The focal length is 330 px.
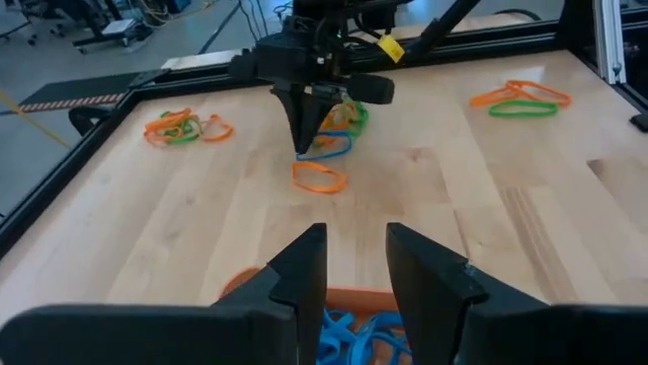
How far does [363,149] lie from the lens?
1.307 feet

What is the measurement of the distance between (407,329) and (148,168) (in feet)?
1.465

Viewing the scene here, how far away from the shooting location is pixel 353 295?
0.762ft

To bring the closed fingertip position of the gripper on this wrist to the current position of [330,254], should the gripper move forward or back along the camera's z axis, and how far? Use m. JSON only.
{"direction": "forward", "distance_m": 0.190}

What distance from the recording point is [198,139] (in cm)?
47.4

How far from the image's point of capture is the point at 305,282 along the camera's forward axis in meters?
0.065

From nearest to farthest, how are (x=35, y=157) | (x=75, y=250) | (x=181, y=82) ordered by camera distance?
1. (x=75, y=250)
2. (x=181, y=82)
3. (x=35, y=157)

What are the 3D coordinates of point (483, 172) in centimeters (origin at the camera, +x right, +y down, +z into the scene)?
(16.3, -1.3, 34.0)

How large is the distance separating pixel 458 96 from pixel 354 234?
0.867ft

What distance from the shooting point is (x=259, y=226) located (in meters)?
0.337

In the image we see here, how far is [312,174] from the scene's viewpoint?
38.0 cm

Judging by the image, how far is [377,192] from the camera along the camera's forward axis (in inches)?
13.60

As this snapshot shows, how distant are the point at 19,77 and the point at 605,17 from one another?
4.662 m

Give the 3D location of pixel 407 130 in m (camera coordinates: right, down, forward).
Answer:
(0.101, -0.069, 0.411)

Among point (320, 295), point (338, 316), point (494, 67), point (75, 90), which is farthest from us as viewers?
point (75, 90)

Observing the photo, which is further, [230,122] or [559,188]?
[230,122]

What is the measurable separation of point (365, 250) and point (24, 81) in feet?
14.359

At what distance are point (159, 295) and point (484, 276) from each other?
0.304 metres

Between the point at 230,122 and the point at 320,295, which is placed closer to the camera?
the point at 320,295

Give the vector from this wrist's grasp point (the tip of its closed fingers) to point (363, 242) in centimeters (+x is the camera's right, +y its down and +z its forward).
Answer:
(2.4, 3.4, 19.3)

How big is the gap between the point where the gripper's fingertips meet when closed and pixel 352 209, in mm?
224

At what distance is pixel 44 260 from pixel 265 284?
415mm

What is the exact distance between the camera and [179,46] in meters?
3.263

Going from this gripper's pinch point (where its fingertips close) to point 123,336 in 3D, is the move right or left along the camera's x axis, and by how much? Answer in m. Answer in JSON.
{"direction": "left", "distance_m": 0.032}

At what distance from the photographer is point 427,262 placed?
75mm

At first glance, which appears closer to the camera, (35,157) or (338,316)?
(338,316)

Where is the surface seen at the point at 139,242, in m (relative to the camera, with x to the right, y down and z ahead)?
(-0.200, 0.061, 0.347)
